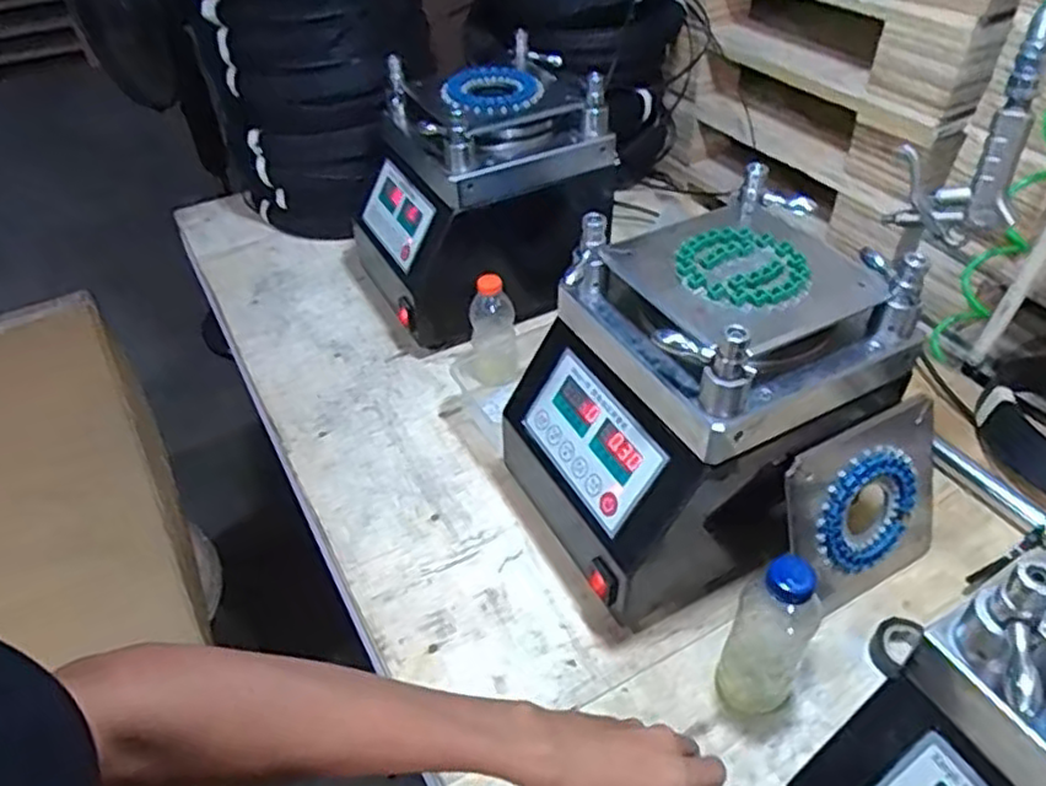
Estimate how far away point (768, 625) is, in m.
0.547
